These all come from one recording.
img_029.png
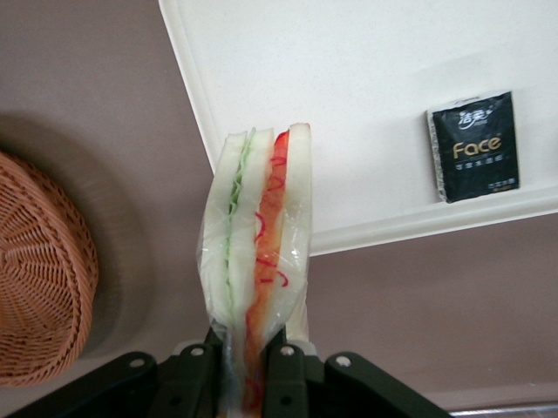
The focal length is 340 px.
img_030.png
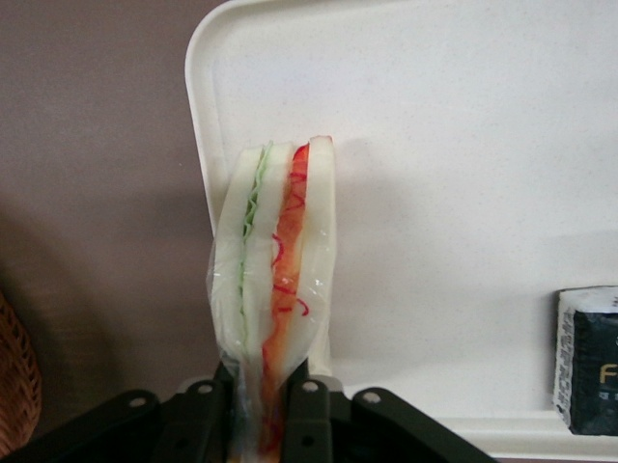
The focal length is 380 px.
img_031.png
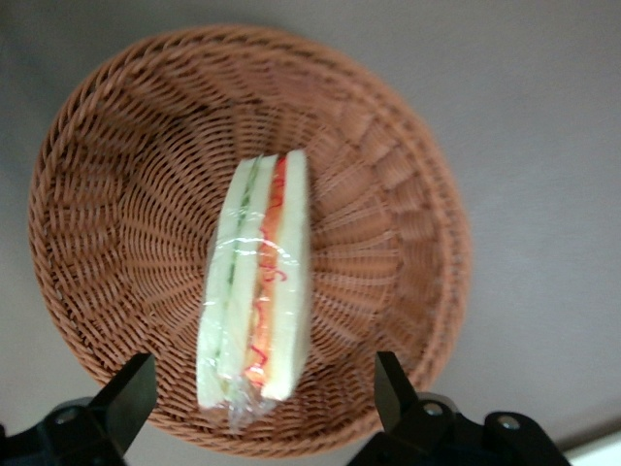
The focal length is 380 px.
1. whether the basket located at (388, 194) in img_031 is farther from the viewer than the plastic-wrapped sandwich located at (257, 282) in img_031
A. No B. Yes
B
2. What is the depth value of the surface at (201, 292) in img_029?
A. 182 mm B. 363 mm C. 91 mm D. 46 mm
B
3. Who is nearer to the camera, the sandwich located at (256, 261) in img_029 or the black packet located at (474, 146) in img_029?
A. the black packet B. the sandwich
B
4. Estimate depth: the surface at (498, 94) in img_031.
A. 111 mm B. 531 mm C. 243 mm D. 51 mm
C
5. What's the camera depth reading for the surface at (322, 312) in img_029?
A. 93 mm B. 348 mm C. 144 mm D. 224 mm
B
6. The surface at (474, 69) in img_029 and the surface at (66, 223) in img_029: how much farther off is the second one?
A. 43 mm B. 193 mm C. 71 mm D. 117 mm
C
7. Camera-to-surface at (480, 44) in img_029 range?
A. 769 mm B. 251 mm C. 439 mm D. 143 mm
B
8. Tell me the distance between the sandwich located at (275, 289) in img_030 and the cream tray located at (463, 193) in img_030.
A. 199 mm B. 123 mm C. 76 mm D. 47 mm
B
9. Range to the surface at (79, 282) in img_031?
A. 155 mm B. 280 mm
B
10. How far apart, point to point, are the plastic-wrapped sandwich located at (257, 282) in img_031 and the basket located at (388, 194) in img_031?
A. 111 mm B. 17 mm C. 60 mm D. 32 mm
A
